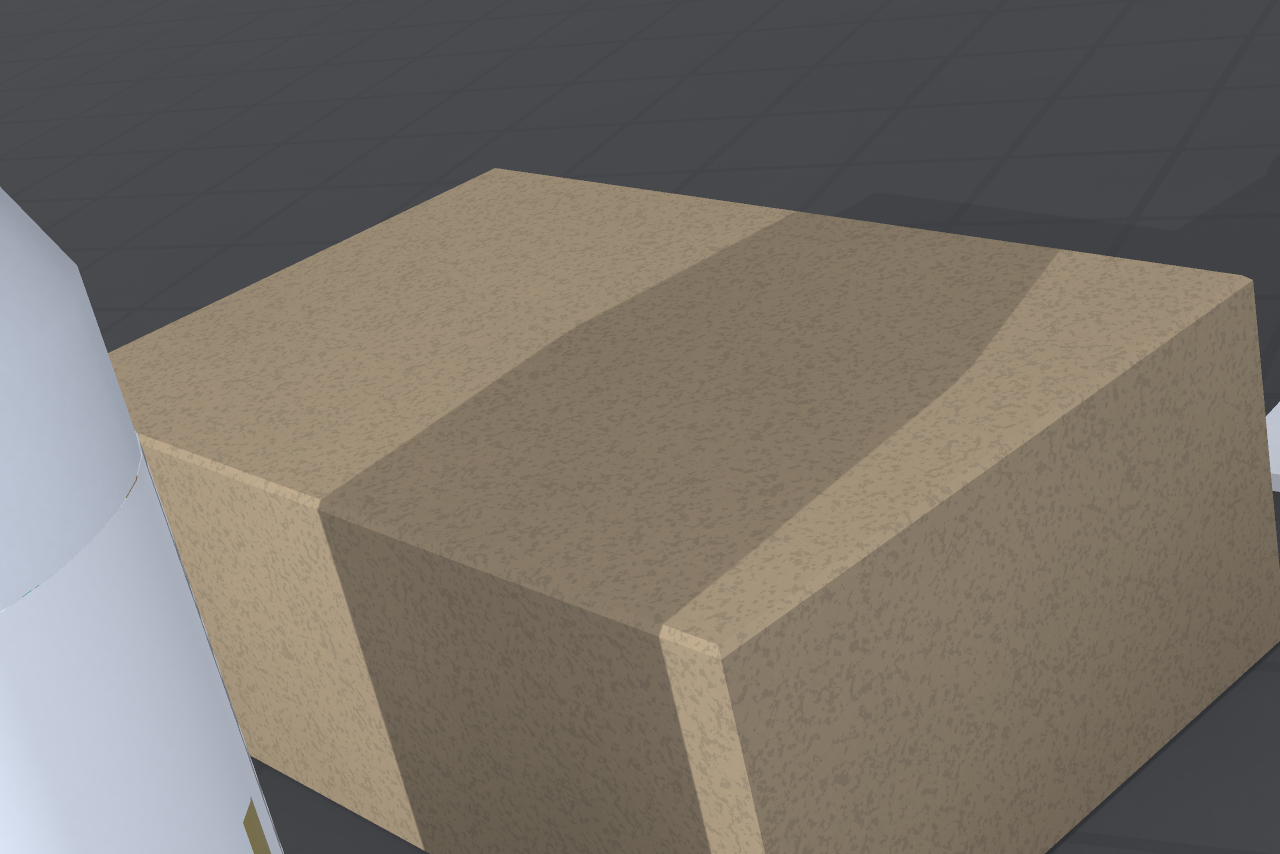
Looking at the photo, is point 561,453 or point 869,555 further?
point 561,453

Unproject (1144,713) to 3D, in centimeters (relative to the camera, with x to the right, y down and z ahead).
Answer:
(5.5, 3.1, 22.5)

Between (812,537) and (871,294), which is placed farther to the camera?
(871,294)

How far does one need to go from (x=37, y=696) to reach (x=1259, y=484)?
0.15 metres

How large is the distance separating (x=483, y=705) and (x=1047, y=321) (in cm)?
7.3

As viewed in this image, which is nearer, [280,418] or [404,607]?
[404,607]

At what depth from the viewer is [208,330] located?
0.913 ft

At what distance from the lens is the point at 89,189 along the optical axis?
0.54 metres

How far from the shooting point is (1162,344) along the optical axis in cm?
21.5

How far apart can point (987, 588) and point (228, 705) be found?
0.257 feet

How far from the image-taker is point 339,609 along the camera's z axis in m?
0.23

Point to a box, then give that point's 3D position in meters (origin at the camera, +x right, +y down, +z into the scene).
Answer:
(714,522), at (0.007, 0.009, 0.198)

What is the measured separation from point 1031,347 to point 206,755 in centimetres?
10.5

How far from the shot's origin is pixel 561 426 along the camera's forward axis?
0.741 ft

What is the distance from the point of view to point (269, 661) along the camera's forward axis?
0.819 feet

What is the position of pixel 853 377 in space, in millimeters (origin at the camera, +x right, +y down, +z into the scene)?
(23, -5, 221)

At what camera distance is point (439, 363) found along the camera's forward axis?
0.821 ft

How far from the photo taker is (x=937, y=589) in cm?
19.6
